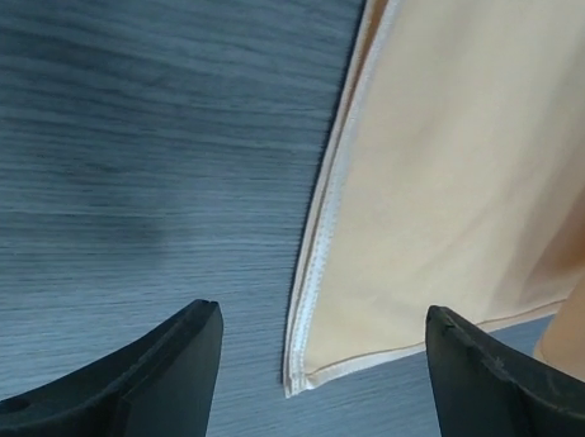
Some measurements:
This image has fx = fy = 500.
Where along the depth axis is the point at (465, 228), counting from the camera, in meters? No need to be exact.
0.23 m
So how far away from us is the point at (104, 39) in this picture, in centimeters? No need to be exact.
13 cm
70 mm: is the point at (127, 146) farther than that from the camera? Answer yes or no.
yes
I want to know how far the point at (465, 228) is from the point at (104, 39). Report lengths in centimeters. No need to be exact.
17 cm
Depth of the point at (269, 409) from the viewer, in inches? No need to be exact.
9 in
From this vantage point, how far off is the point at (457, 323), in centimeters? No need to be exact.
12 cm
